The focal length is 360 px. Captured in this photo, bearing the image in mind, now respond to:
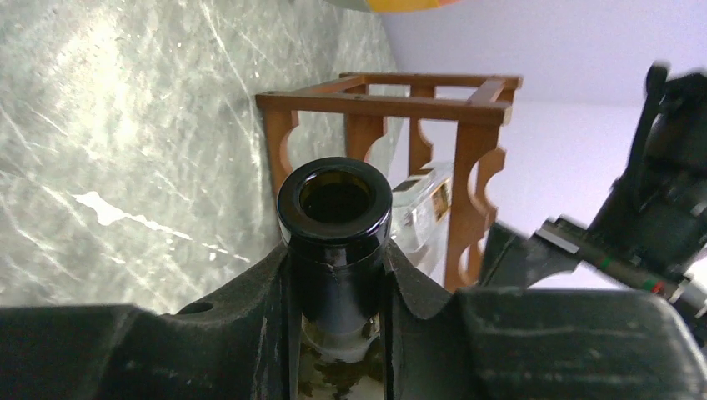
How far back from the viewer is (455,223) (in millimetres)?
372

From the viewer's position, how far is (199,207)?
1.174 ft

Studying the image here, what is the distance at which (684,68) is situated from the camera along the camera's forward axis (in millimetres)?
641

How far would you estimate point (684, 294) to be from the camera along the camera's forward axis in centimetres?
20.9

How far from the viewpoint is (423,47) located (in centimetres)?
77.2

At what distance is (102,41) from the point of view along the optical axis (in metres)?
0.254

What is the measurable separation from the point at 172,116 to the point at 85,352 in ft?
1.067

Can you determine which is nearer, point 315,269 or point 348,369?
point 315,269

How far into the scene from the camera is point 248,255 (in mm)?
438

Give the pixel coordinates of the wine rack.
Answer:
(379,93)

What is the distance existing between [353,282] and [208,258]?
320 mm

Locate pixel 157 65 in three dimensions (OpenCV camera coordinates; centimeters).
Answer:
(-16.6, -10.9, 29.5)

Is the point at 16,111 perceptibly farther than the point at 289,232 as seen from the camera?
Yes

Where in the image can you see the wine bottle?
[335,218]

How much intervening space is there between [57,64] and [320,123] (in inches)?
13.50

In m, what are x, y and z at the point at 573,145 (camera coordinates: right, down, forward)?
(0.459, -0.114, 0.773)

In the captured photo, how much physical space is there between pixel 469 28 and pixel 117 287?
27.42 inches

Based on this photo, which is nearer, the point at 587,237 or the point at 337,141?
the point at 587,237

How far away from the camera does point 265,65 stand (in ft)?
1.356
